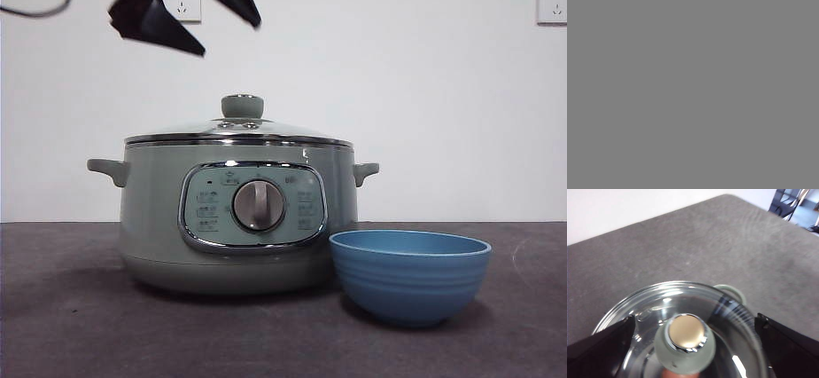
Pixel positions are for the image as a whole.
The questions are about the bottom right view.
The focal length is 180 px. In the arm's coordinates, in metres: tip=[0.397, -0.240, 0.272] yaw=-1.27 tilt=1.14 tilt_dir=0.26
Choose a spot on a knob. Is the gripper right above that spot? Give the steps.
Knob: at (687, 340)
Going straight down, the gripper lands at: (690, 363)
Gap right in the picture: about -0.004 m
Gap up in the picture: about 0.016 m
Picture right, in the arm's axes = (cos(yaw), sin(yaw)) = (cos(-1.27), sin(-1.27)) = (0.296, -0.955)
Picture up, in the arm's axes = (-sin(yaw), cos(yaw)) = (0.955, 0.296)
Move = gap right * picture right + gap up * picture up = -0.004 * (0.296, -0.955) + 0.016 * (0.955, 0.296) = (0.014, 0.009) m
Target = tip + move = (0.397, -0.240) + (0.014, 0.009) = (0.411, -0.231) m
Length of the move = sqrt(0.014^2 + 0.009^2) = 0.017 m
Lined up (within 0.02 m)? 0.017 < 0.02, so yes
